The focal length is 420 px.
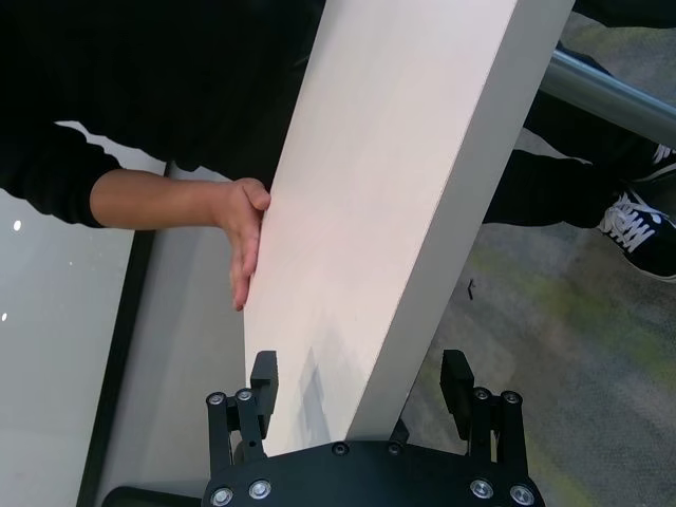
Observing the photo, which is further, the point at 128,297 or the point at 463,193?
the point at 128,297

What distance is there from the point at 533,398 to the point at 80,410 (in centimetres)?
134.3

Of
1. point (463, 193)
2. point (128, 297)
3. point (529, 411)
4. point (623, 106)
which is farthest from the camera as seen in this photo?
point (128, 297)

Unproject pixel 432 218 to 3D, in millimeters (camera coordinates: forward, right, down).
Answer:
(113, 27, -11)

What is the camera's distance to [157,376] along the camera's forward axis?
4.414ft

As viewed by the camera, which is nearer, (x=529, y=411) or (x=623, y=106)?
(x=623, y=106)

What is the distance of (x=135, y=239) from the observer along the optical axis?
3.884 ft

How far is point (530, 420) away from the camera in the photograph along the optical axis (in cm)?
101.6

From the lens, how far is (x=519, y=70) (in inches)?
4.07

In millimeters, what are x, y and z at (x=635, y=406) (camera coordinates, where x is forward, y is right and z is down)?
(797, 586, 288)

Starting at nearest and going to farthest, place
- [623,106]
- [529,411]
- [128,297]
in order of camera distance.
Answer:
[623,106] → [529,411] → [128,297]

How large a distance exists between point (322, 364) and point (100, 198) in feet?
1.59

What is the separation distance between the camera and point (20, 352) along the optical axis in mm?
1198

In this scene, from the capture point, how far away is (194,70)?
0.50m

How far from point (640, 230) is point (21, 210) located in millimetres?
1451

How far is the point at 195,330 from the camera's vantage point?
4.341 feet

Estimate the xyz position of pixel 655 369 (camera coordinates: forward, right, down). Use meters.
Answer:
(0.780, 0.613, 0.212)

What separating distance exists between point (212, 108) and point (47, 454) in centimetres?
139.0

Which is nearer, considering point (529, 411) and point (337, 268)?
point (337, 268)

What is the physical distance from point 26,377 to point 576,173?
155.0 cm

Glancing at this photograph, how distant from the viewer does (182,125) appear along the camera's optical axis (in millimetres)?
546

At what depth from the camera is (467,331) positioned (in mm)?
1343

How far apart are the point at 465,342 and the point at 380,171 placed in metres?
1.28
